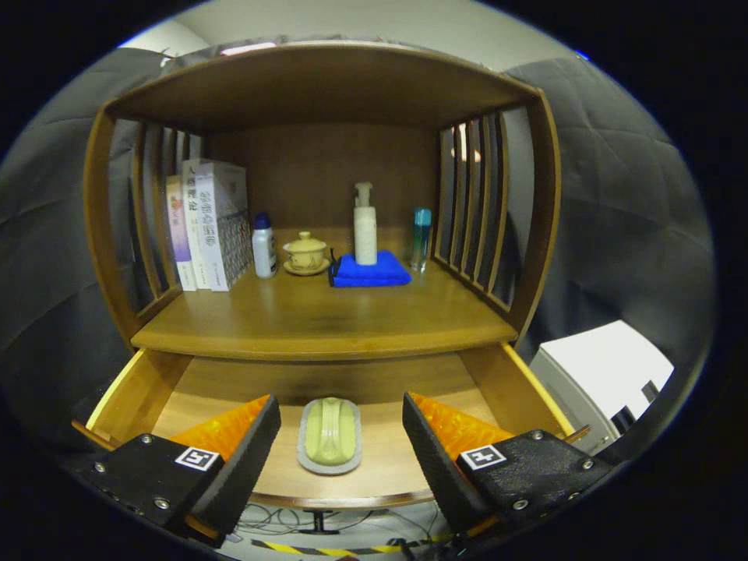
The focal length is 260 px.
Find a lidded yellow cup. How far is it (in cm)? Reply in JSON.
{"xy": [307, 252], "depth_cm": 44.3}
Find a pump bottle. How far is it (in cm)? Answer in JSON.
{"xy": [365, 227], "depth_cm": 47.1}
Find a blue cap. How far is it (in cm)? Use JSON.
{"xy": [262, 220], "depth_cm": 42.4}
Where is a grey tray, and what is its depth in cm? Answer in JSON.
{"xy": [331, 469], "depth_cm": 20.8}
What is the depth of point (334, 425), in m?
0.242
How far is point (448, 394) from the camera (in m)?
0.321
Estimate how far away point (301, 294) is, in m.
0.404
